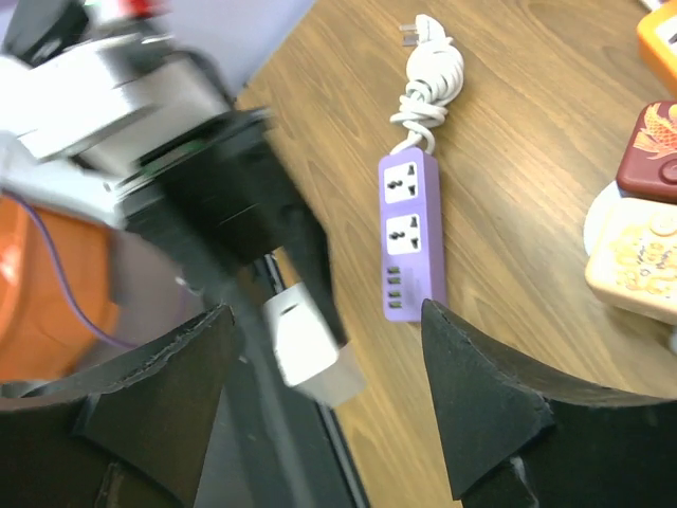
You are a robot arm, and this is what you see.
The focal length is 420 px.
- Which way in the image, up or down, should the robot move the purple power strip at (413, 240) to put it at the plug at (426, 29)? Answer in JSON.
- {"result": "up"}
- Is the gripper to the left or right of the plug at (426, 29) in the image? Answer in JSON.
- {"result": "left"}
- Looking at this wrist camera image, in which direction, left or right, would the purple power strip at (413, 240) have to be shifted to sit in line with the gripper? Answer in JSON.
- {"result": "left"}
